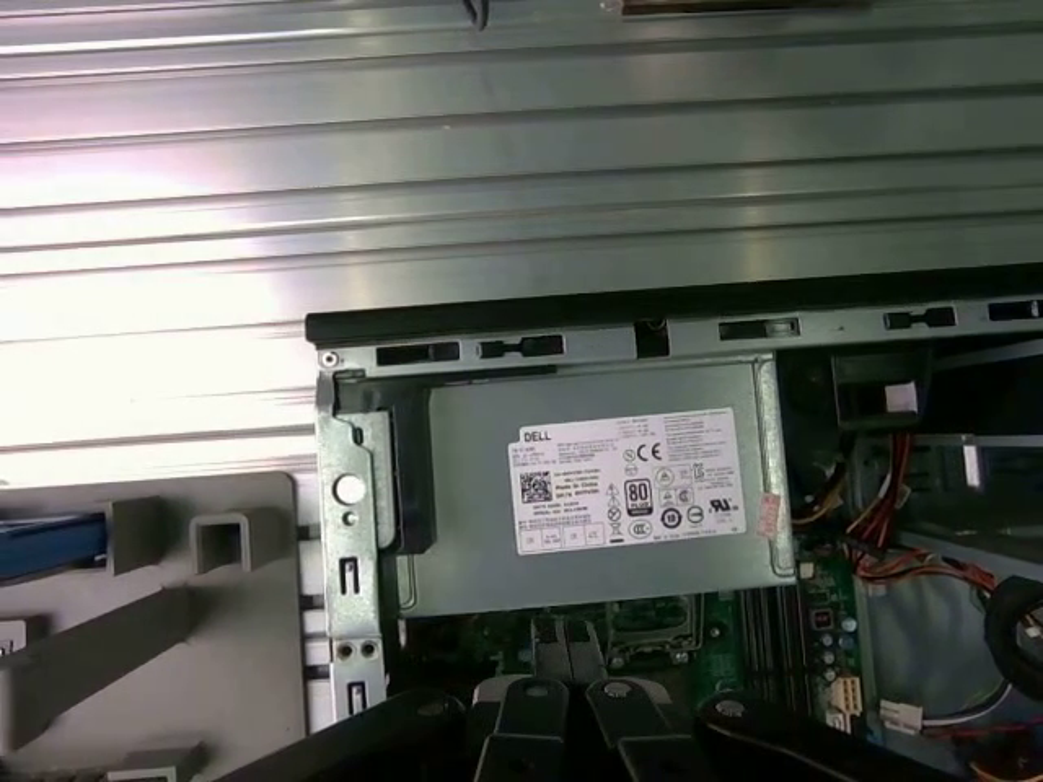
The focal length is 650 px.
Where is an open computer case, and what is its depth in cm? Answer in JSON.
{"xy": [489, 326], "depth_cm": 20.8}
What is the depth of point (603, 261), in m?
0.382
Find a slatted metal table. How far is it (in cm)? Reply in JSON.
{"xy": [489, 162], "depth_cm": 38.4}
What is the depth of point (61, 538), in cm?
29.6
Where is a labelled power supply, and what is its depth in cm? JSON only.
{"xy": [587, 487], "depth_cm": 21.6}
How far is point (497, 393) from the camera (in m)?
0.216
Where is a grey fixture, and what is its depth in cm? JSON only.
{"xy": [196, 652], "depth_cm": 35.9}
